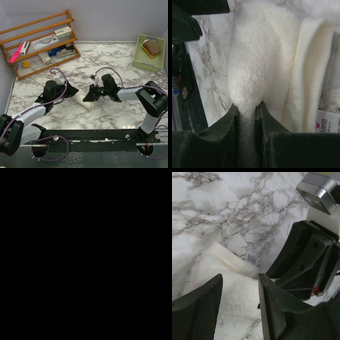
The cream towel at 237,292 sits 183 millimeters from the camera.
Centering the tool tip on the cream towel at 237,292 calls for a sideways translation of 4 millimeters to the left.
